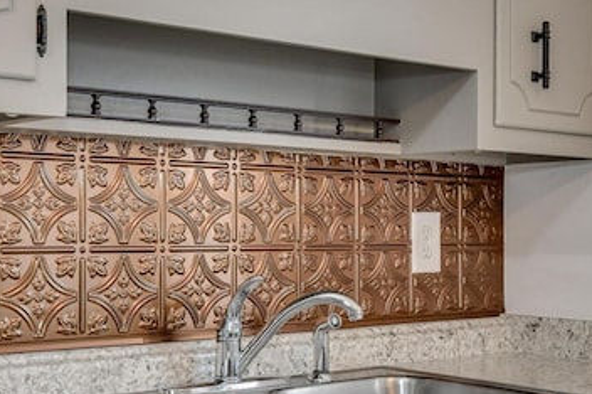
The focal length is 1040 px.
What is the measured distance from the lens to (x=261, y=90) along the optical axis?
87.3 inches

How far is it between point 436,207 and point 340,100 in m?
0.38

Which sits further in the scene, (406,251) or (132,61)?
(406,251)

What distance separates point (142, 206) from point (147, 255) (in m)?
0.09

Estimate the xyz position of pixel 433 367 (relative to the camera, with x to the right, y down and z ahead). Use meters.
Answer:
(0.31, 0.38, 2.32)

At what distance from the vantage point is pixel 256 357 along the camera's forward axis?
2.11 meters

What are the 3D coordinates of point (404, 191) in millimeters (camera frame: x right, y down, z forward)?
(257, -14, 2454)

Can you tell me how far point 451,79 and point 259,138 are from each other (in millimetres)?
438

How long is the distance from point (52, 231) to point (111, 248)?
0.40 ft

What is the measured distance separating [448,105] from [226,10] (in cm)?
62

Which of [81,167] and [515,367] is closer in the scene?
[81,167]

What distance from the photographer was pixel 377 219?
7.86ft

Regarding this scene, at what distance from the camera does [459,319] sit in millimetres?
2538

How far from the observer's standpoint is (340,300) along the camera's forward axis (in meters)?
1.96

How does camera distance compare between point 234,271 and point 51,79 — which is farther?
point 234,271

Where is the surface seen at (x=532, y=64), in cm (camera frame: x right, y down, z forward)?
(52, -29, 224)

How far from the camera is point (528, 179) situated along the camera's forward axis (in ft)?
8.51

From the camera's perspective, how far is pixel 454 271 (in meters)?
2.54

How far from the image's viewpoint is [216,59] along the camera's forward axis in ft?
7.03

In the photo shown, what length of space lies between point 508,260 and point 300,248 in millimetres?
666

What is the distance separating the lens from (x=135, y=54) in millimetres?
2041

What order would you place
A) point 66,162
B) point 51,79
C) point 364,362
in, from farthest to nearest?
point 364,362
point 66,162
point 51,79

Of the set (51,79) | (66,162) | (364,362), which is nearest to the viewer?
(51,79)
